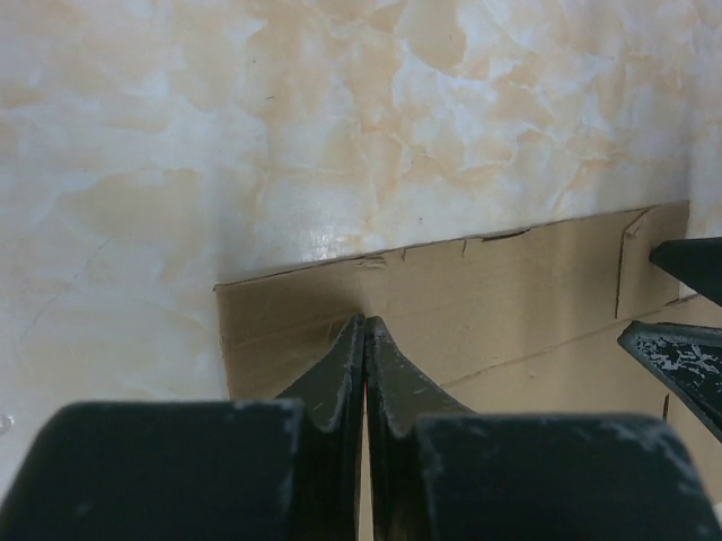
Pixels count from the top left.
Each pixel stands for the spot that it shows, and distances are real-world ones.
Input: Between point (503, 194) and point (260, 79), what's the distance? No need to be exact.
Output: 10 cm
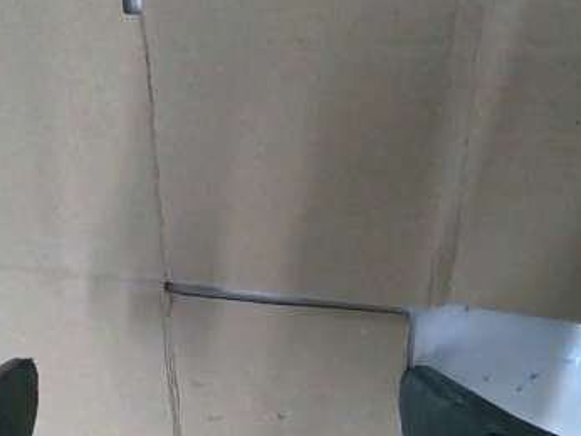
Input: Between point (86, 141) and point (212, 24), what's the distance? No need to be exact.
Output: 4 cm
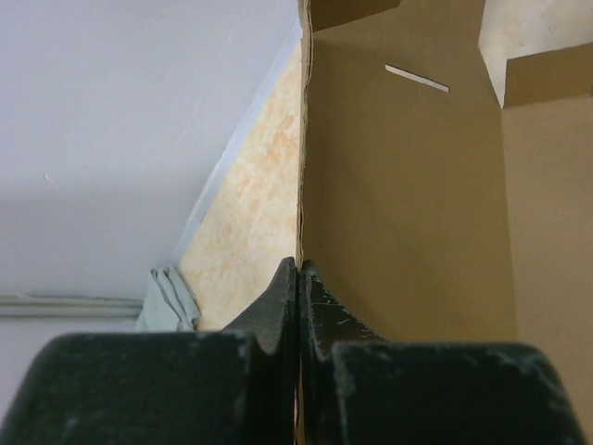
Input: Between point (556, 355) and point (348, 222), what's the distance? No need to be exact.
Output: 17 cm
